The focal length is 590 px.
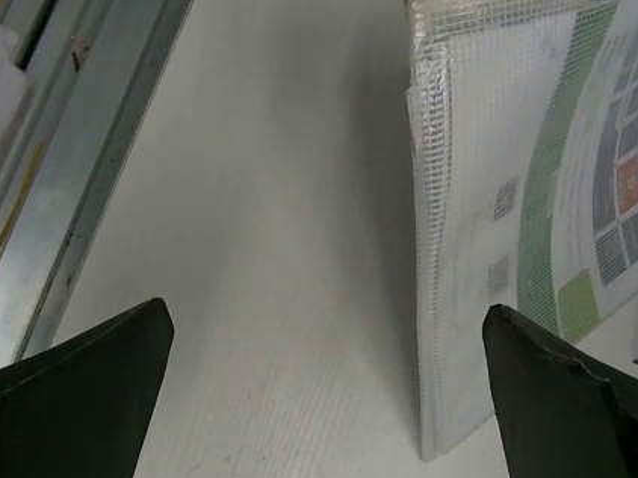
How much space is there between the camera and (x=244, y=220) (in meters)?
0.277

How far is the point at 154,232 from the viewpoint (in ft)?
0.851

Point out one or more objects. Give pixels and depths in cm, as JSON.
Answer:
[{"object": "document sleeve", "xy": [501, 198], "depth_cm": 27.4}]

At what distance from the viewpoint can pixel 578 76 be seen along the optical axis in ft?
0.902

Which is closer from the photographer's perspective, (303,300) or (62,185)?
(62,185)

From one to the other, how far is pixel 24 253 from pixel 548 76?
0.750ft

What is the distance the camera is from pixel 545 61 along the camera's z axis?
0.243m

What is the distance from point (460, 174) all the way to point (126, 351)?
6.20 inches

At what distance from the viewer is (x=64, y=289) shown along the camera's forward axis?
0.244m

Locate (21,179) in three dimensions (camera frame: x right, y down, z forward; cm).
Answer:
(-11.9, -2.4, 24.4)

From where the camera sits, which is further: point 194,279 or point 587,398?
point 194,279

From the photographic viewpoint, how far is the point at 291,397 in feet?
0.920

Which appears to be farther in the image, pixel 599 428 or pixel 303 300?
pixel 303 300

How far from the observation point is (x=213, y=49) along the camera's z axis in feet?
0.910

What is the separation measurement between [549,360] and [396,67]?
9.75 inches

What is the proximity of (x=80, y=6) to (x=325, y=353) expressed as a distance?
0.629 ft

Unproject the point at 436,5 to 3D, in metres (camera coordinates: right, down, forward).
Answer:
(0.040, -0.079, 0.199)

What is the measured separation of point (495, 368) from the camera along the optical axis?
0.138 metres
